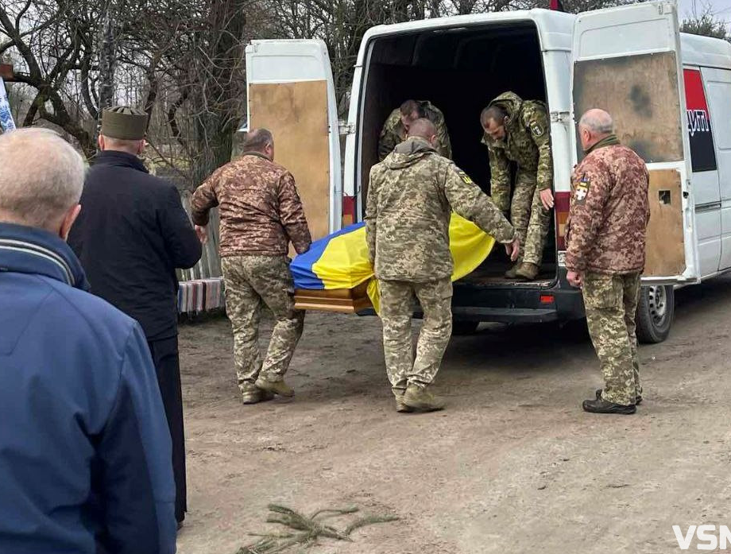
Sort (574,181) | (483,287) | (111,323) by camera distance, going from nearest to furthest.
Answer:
(111,323) → (574,181) → (483,287)

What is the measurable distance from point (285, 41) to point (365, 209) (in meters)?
1.41

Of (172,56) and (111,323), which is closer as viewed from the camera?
(111,323)

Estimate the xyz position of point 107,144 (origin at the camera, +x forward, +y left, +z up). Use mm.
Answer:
(4611, 1152, 593)

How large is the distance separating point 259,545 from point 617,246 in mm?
2937

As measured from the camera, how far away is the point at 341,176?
809cm

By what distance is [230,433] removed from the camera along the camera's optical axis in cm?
627

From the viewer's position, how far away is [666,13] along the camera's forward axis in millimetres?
6577

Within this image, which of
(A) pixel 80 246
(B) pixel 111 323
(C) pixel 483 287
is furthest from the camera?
(C) pixel 483 287

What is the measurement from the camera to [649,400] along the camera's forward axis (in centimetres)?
659

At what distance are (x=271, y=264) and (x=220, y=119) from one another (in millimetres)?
6062

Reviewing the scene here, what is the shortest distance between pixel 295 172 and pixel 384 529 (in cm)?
399

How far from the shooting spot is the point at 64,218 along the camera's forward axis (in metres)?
2.11

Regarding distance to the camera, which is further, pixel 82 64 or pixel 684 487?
pixel 82 64

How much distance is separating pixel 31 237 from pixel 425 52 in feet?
23.1

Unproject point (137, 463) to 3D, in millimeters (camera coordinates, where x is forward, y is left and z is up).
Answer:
(1999, 443, -362)

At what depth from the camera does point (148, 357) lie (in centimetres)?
212

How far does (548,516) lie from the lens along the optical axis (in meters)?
4.57

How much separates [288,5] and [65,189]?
39.2 ft

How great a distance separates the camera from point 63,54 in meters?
12.5

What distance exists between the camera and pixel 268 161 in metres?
6.83

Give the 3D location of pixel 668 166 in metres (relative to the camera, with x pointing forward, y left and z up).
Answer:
(6.76, -1.99, 0.73)

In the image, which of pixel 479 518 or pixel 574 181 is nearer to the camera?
pixel 479 518
